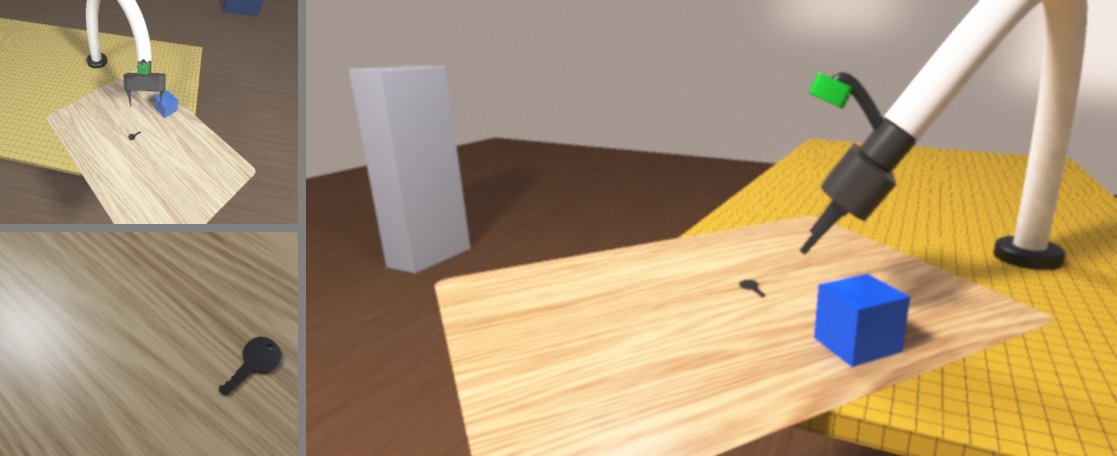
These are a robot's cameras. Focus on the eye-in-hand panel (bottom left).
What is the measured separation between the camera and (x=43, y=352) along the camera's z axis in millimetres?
267

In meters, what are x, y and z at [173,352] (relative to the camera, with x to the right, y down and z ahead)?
(0.017, 0.006, 0.248)

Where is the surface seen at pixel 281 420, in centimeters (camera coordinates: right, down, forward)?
(8.3, 4.8, 21.8)

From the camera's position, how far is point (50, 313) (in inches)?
10.97

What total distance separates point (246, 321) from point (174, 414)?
8.1cm

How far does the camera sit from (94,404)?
246mm

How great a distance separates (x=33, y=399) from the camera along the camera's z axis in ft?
0.838

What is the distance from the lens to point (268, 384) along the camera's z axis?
228 millimetres

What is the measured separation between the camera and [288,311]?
24.3cm

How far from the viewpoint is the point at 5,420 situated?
0.254 metres

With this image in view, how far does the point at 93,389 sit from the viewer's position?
0.250 metres

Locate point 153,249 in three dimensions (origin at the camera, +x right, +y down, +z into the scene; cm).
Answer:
(0.3, -7.5, 28.3)

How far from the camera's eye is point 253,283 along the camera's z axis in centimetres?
25.5
